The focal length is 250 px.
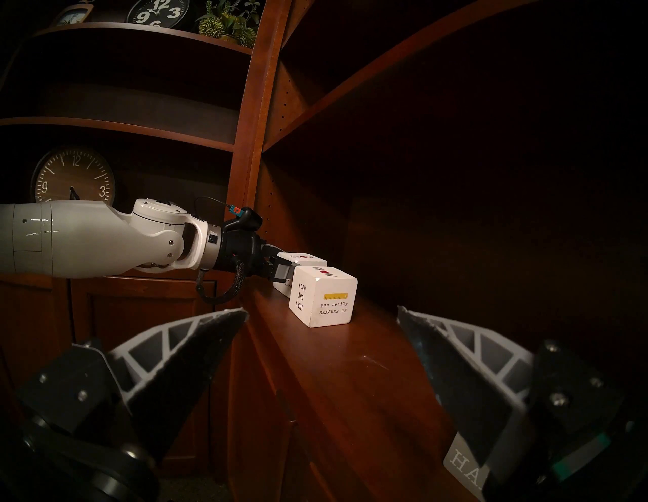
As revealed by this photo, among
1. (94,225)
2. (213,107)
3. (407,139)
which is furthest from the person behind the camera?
(213,107)

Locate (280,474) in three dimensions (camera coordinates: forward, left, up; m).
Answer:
(0.239, 0.045, -0.258)

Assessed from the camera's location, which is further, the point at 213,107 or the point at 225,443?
the point at 213,107

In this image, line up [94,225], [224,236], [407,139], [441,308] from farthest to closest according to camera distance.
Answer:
[441,308], [224,236], [407,139], [94,225]

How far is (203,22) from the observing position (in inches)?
22.15

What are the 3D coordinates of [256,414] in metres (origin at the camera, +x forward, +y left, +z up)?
(0.355, 0.100, -0.262)

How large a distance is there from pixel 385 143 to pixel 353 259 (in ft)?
1.230

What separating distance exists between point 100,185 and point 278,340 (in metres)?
0.685

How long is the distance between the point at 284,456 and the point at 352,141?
1.404ft

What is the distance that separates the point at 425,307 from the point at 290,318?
26.0cm

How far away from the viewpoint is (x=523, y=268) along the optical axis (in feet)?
1.015

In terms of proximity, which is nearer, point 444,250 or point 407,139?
point 407,139

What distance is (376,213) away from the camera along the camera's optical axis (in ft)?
2.002

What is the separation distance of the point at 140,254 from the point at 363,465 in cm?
34.1

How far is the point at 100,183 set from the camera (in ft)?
1.912

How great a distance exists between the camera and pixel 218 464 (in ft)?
2.128

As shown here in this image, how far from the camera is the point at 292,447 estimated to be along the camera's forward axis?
0.715ft

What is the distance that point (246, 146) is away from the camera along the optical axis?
1.908ft

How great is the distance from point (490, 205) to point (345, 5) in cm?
42.7

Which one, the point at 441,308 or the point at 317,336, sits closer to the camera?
the point at 317,336

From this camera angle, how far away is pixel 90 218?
247 millimetres

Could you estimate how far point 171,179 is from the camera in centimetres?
75.0

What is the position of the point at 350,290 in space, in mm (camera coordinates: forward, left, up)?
(375, -47, -67)
